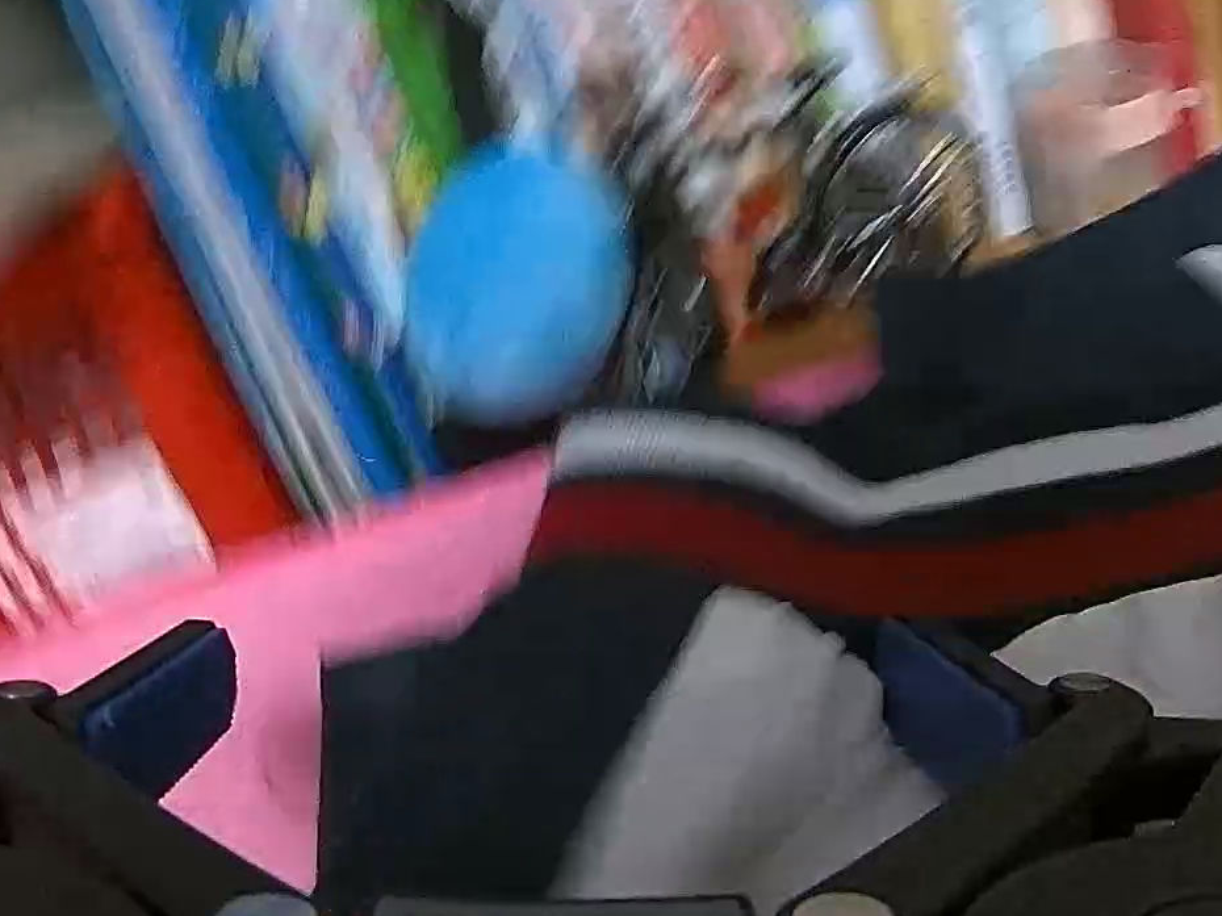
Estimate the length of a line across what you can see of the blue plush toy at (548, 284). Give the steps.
Real span ≈ 6.1 cm
Edge pixels: (405, 281), (627, 287)
Span in the image = sqrt((627 - 405)^2 + (287 - 281)^2) = 222 px
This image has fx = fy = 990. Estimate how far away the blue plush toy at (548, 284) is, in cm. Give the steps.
Distance from the camera = focal length * real span / span in the image = 990 * 6.1 / 222 = 27.2 cm
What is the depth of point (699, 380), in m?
0.311
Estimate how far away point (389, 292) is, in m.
0.294
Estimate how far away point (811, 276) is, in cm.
31.8
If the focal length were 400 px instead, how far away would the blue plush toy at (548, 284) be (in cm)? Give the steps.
Distance from the camera = focal length * real span / span in the image = 400 * 6.1 / 222 = 11.0 cm
